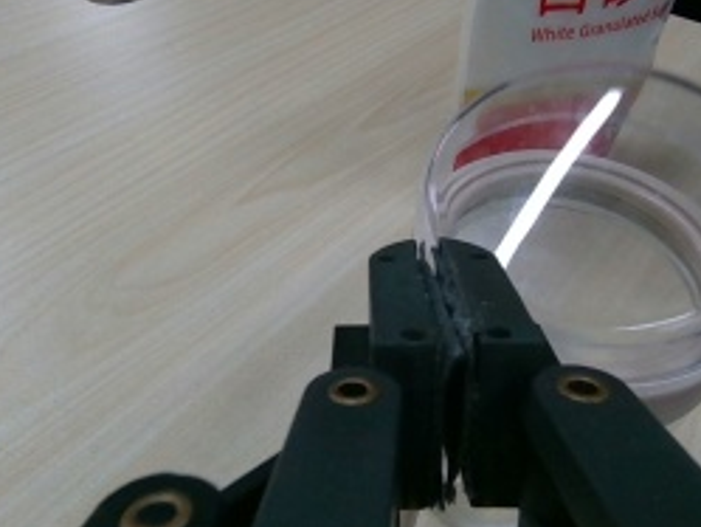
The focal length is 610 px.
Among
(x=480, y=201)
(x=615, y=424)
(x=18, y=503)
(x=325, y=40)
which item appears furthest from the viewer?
(x=325, y=40)

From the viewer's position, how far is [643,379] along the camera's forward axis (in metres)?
0.10

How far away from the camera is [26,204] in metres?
0.30

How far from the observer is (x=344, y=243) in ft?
0.92

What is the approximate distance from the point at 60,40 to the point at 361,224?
26.5 cm

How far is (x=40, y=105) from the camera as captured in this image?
0.36 m

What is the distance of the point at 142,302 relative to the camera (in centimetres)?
25.7

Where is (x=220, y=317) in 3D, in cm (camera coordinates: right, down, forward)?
(-5.2, 2.2, 25.2)

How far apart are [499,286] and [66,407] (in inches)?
7.37

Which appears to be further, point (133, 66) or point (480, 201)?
point (133, 66)

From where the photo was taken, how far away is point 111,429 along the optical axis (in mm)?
218

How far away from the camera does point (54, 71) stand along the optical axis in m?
0.38

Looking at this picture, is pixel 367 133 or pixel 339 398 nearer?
pixel 339 398

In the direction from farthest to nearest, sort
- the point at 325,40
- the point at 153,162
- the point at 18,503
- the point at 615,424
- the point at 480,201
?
the point at 325,40 > the point at 153,162 > the point at 18,503 > the point at 480,201 > the point at 615,424

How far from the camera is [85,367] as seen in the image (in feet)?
0.77

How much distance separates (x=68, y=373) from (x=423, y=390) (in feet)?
0.63

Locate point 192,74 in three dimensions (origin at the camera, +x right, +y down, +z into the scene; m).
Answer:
(-0.098, -0.118, 0.383)

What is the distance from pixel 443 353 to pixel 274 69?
33.9 cm

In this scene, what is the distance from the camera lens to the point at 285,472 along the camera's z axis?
0.197ft

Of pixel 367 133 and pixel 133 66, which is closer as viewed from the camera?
pixel 367 133

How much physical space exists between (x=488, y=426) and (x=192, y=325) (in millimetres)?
188

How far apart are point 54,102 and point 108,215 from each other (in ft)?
0.37

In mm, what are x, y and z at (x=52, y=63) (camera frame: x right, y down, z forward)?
(-187, -126, 389)
